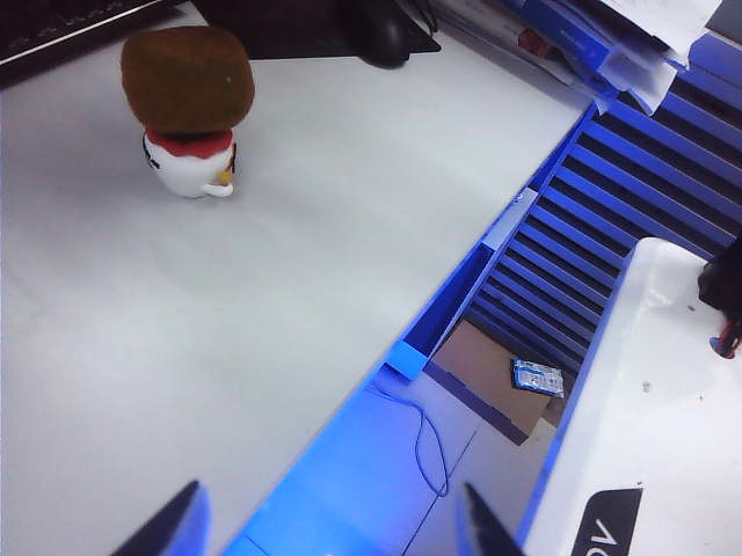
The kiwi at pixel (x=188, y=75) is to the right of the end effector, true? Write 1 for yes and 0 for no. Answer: 0
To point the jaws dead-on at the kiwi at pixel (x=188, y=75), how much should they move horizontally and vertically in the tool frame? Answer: Left: 9.4 cm / up: 3.8 cm.
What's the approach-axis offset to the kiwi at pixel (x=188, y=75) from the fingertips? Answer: Roughly 23.1 cm.
